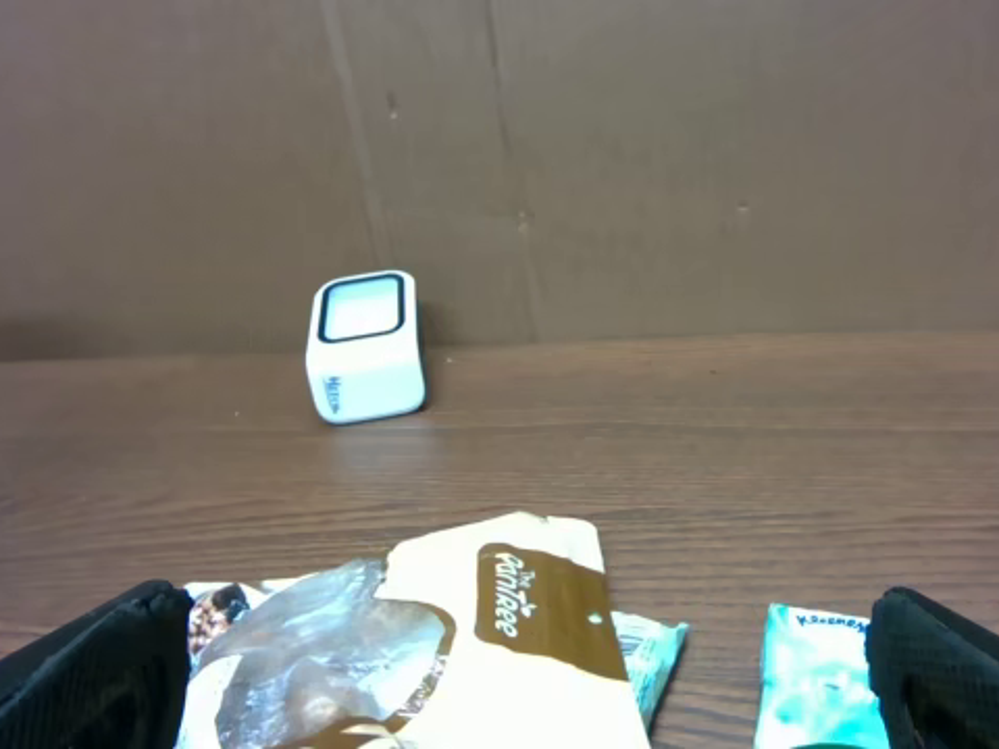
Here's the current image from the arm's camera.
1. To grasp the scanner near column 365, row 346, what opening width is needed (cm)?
Maybe 9.1cm.
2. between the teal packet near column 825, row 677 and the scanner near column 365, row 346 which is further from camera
That's the scanner.
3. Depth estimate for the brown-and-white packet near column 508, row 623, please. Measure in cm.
I'd say 27.5cm.
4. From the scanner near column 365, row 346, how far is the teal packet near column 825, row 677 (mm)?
I get 398mm.
